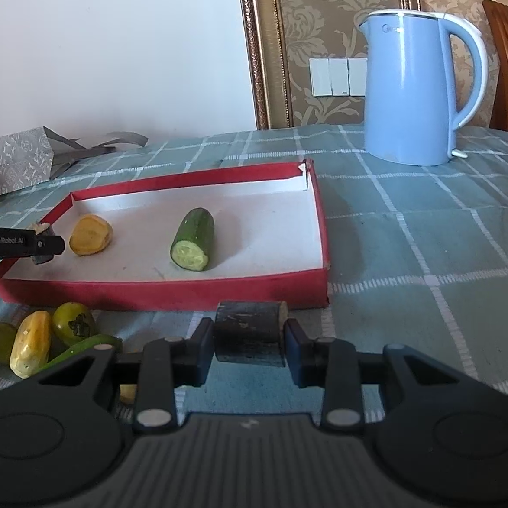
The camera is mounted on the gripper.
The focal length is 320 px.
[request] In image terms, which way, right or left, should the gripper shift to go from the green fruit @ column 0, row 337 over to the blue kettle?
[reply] Right
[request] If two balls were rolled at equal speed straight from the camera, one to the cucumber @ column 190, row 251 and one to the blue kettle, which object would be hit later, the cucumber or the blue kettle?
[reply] The blue kettle
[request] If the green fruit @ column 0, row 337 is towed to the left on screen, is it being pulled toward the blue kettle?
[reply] No
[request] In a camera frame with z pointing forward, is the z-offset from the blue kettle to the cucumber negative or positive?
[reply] Negative
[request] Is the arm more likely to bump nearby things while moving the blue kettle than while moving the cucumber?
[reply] Yes
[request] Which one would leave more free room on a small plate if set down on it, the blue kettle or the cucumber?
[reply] The cucumber
